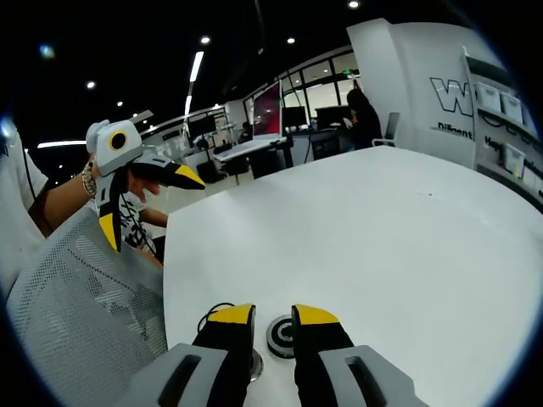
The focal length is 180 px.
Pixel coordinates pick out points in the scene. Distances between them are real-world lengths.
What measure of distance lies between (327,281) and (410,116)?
2.061 meters

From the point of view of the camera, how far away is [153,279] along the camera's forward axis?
24.1cm

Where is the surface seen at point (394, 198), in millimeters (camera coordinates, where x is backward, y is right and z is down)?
(-340, 273, -38)

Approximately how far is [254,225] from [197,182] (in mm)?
162

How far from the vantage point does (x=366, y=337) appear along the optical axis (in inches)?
5.01

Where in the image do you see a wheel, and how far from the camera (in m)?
(282, 335), 0.135 m

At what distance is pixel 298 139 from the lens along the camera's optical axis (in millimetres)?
1807

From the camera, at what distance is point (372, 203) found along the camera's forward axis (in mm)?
342

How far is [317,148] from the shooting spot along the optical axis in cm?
190.8

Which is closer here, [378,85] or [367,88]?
[378,85]

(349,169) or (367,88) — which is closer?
(349,169)

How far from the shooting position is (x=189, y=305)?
7.80 inches

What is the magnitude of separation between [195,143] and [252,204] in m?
3.312

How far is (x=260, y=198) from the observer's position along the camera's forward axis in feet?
1.501

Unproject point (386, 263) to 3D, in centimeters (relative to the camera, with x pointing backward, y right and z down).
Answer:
(-20.1, 15.2, 6.5)

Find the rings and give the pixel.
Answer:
(210, 312)

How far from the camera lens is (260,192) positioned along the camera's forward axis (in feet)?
1.630

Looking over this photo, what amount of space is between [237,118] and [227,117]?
0.950ft

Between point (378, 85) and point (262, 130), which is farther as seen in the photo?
point (378, 85)
